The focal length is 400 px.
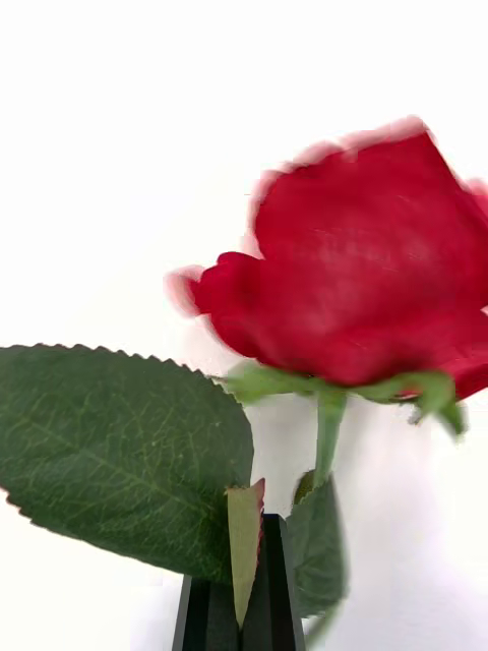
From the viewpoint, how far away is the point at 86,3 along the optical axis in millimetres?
171

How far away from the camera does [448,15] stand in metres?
0.20

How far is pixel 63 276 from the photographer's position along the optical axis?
6.17 inches

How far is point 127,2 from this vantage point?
0.17 meters

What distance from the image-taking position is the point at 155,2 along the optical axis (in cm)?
17.6
